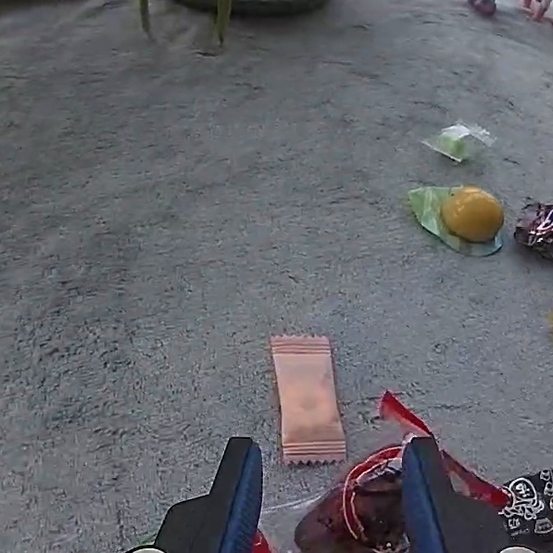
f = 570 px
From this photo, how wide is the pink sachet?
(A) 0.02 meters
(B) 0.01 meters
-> (A)
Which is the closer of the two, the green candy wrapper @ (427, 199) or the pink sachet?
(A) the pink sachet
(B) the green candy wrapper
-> (A)
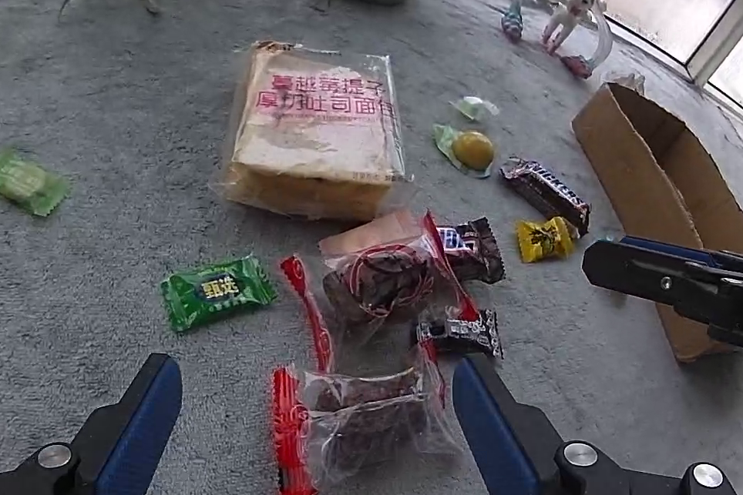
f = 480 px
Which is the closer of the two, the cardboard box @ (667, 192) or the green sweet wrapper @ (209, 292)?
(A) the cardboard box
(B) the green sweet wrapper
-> (B)
